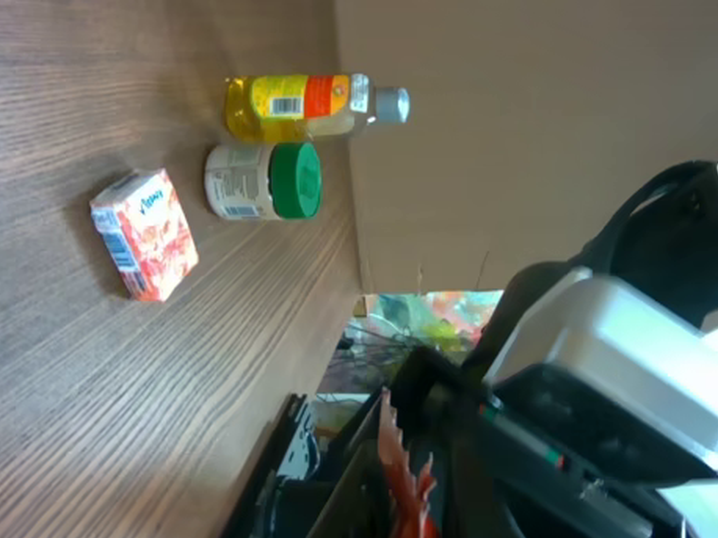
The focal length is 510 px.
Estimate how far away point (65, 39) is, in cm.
28.1
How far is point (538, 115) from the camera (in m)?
0.797
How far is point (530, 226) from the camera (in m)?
0.891
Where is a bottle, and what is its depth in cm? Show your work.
Position in the image: (286, 109)
Edges: (224, 109), (408, 106)
Span in pixels = sqrt((408 - 224)^2 + (109 - 106)^2) = 184 px
Actual span ≈ 16.6 cm
Distance from the camera = focal length * actual span / span in pixels = 510 * 16.6 / 184 = 46.0 cm
